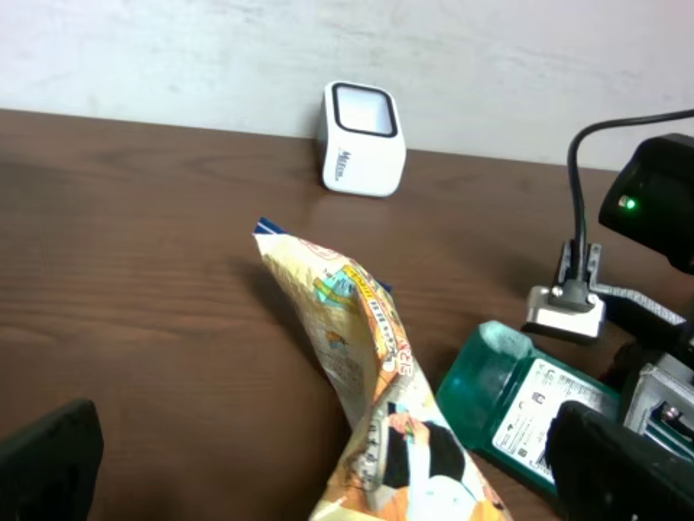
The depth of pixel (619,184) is 0.31 meters.
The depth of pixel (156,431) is 0.25 meters.
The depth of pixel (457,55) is 0.61 meters.
